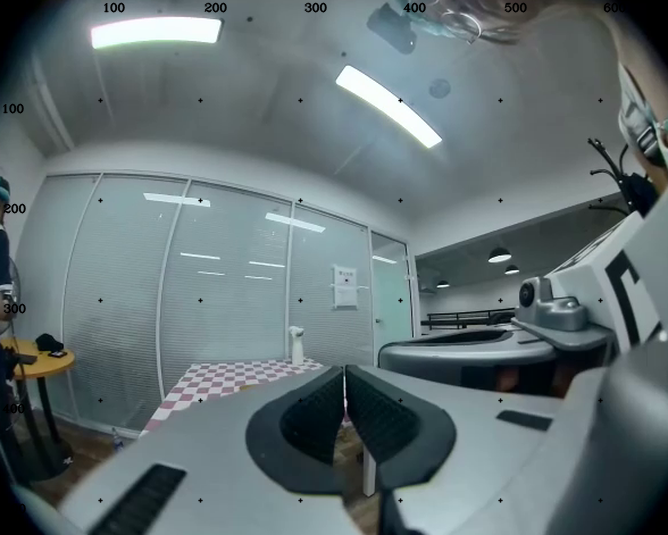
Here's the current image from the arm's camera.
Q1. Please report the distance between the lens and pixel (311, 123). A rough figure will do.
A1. 183 centimetres.

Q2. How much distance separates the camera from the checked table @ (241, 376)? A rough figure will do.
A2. 91 centimetres.

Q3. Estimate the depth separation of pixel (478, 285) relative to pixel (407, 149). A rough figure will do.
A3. 272 centimetres.

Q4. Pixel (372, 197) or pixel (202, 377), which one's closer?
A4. Pixel (202, 377).

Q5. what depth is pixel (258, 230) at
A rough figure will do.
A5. 157 centimetres.

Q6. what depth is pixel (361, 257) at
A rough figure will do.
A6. 217 centimetres.

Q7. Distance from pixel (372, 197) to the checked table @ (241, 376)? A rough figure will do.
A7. 275 centimetres.

